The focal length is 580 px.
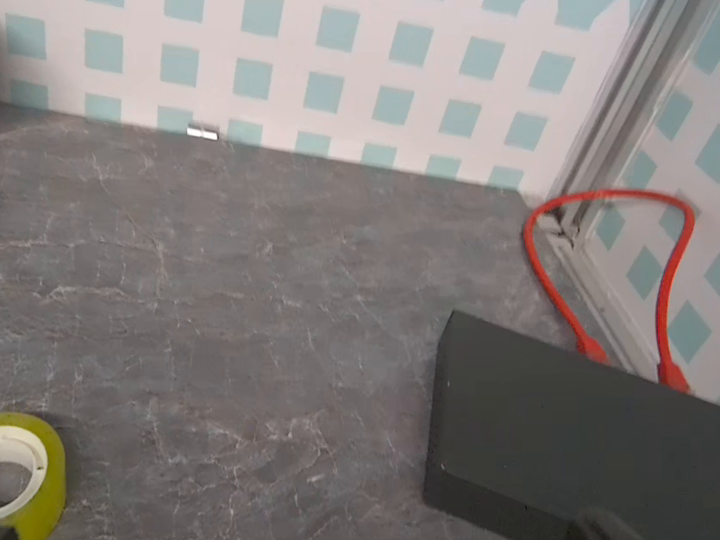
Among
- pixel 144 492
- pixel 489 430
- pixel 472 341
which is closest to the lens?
pixel 144 492

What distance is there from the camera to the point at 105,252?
1.051 feet

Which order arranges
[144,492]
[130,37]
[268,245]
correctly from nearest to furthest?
[144,492] < [268,245] < [130,37]

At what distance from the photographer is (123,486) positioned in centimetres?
22.6

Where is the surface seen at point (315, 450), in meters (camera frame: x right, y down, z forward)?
(-0.022, 0.075, 0.264)

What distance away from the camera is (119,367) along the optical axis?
0.871ft

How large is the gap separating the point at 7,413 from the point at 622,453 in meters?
0.262

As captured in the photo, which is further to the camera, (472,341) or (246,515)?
(472,341)

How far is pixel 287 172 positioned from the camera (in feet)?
1.437

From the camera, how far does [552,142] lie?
52.7 centimetres

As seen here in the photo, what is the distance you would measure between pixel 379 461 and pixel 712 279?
11.15 inches

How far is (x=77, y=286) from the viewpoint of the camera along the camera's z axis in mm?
294

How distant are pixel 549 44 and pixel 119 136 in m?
0.345

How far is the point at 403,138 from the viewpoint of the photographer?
50.7 centimetres

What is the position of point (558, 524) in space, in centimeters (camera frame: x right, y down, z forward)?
(7.7, 9.4, 24.9)

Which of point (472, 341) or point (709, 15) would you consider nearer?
point (472, 341)

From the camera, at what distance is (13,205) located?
0.326m

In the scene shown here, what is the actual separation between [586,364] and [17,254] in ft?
1.015

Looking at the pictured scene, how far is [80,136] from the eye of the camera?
1.307ft

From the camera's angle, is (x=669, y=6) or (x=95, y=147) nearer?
(x=95, y=147)

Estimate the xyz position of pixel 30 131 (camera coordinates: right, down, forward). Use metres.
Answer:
(-0.238, -0.093, 0.387)

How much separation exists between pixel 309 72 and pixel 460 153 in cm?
15.2

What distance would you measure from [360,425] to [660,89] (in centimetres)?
36.5
